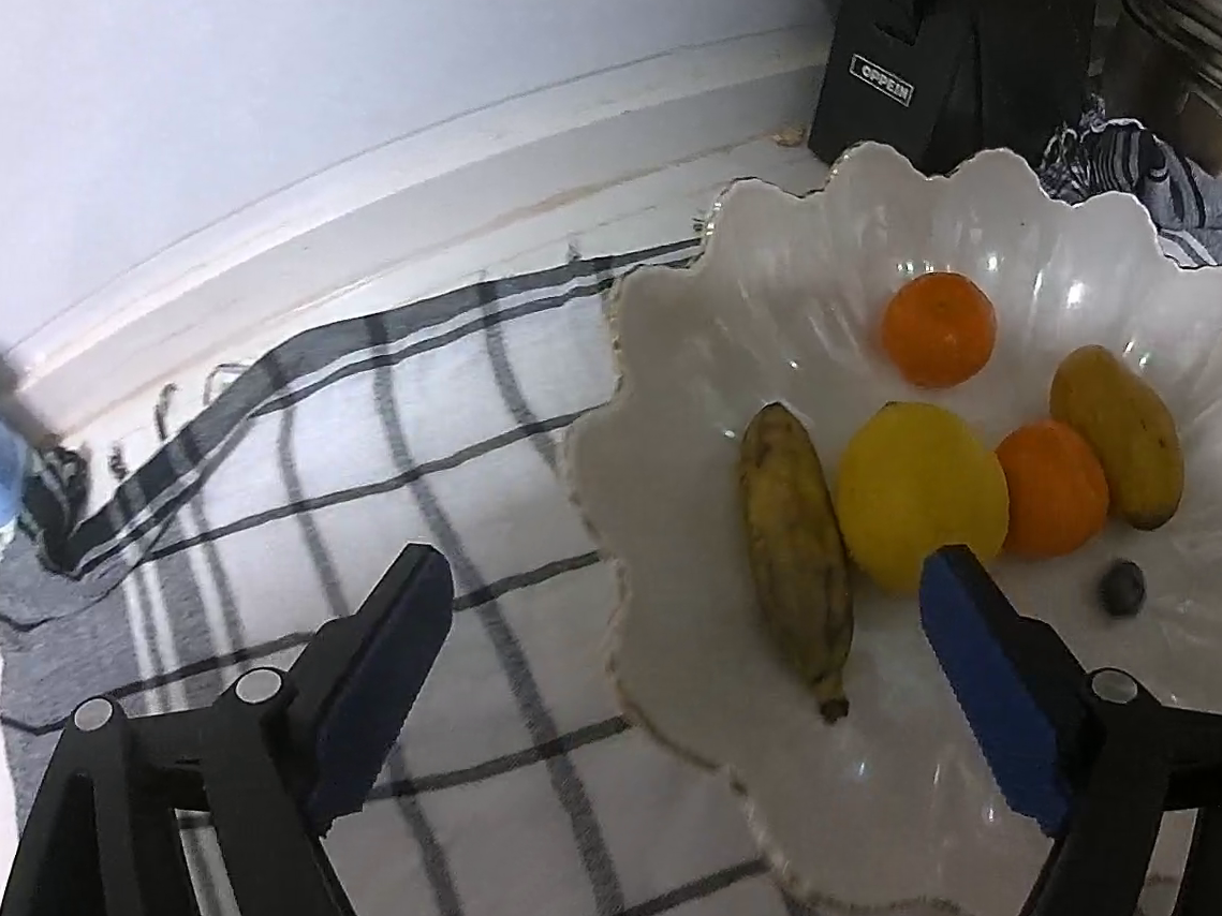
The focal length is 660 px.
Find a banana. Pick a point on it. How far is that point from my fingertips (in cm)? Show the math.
Where the fingertips would meet: at (684, 546), depth ≈ 13.1 cm
Banana: at (796, 542), depth ≈ 19.3 cm
Ahead = object depth - fingertip depth = 19.3 - 13.1 = 6.2 cm
Right of the fingertips ≈ 3.4 cm
Down from the fingertips ≈ 1.6 cm
Total distance = √(ahead² + right² + down²) = √(6.2² + 3.4² + 1.6²) = 7.2 cm
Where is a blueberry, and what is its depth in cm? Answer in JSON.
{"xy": [1120, 592], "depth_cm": 18.7}
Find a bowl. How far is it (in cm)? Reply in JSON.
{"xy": [909, 204], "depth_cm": 25.5}
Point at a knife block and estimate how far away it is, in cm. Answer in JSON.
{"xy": [962, 0], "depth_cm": 23.3}
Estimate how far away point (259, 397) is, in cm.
25.8
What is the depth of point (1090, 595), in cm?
19.9
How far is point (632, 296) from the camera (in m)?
0.209
